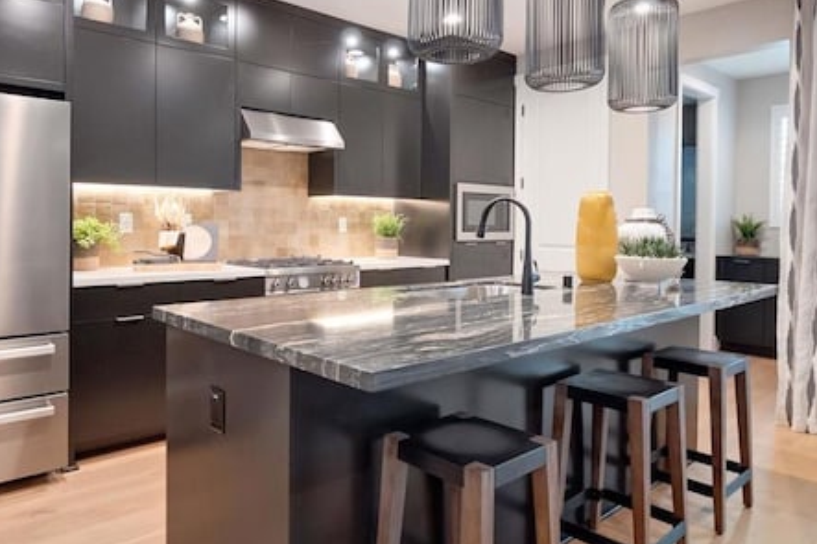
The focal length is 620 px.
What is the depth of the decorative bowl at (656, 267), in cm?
275.6
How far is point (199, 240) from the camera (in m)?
3.873
